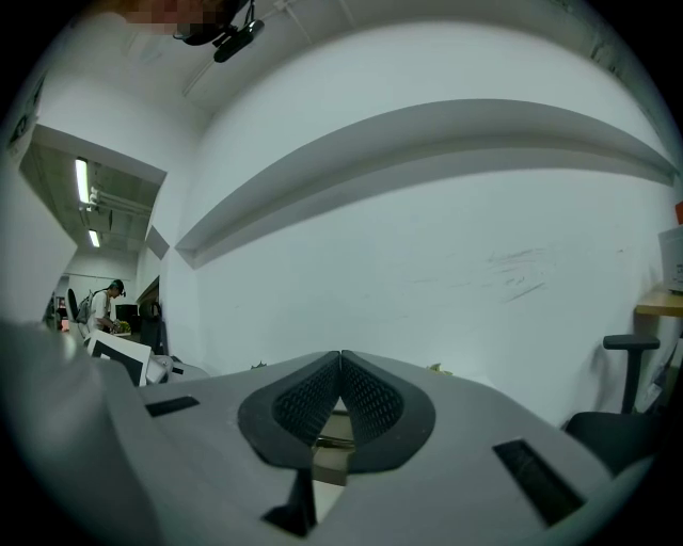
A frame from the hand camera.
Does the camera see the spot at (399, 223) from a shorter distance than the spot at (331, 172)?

yes

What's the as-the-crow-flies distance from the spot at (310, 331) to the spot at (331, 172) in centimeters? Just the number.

56.4

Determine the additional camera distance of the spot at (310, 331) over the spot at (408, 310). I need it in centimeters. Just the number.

10.8

